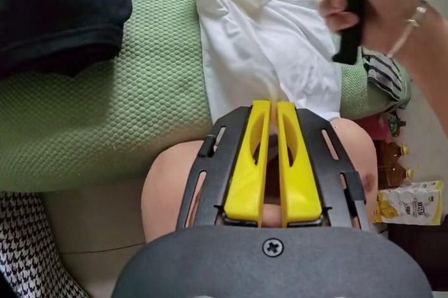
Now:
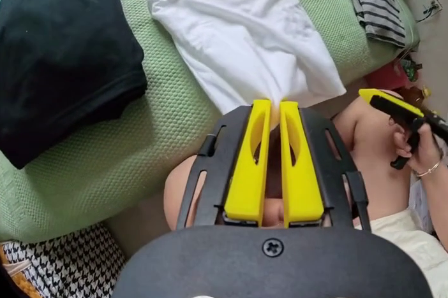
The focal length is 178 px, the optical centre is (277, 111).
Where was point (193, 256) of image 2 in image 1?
on the gripper
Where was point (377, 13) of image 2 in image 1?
[382, 60]
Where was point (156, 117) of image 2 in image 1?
[116, 93]
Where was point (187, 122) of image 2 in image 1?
[152, 112]
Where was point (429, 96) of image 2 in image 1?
[406, 154]
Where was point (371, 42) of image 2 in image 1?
[370, 88]
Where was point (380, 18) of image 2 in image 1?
[384, 65]
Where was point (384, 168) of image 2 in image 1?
hidden
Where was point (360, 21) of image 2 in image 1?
[364, 64]
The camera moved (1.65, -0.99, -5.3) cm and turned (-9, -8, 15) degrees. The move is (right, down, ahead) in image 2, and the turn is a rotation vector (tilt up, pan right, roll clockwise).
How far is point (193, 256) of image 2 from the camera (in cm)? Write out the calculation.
Same point in image 1: it moves with the camera, so can't triangulate
Estimated depth ≈ 4.1 cm
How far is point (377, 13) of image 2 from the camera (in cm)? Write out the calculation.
Same point in image 1: (382, 60)
Lens distortion: too large to triangulate
Estimated depth ≈ 45.6 cm
